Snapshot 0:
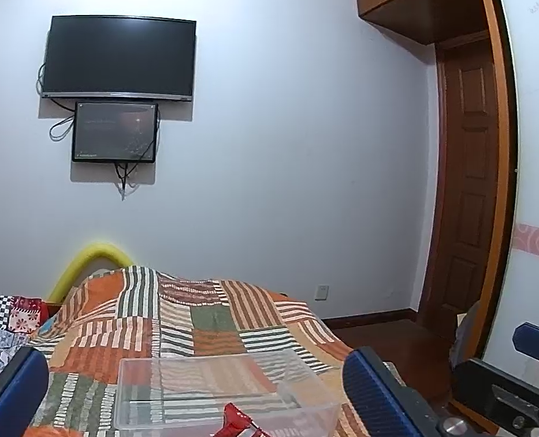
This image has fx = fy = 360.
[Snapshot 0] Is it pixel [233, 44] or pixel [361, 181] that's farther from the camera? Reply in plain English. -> Pixel [361, 181] is further away.
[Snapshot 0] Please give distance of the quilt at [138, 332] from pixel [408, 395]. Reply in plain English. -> 0.71 metres or so.
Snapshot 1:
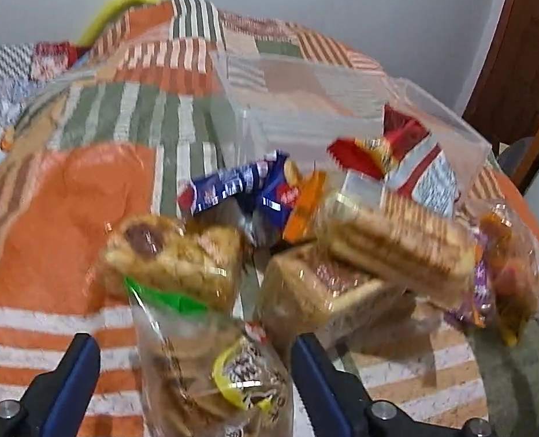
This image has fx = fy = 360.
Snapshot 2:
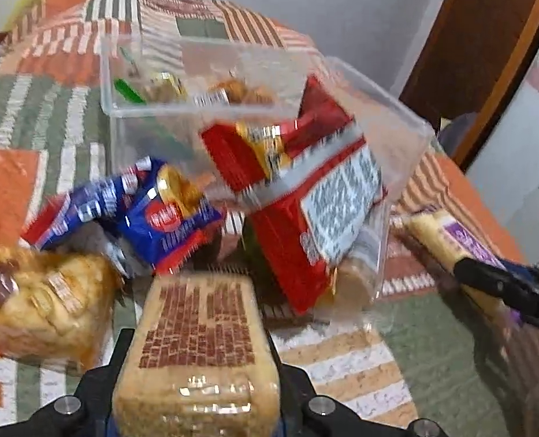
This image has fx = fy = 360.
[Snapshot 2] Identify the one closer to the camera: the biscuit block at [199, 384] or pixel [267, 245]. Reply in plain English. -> The nearer one is the biscuit block at [199, 384].
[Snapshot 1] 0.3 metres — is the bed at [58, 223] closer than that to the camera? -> Yes.
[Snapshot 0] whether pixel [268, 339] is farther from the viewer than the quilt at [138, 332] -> Yes.
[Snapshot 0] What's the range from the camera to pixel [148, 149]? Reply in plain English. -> Somewhere near 1.54 metres.
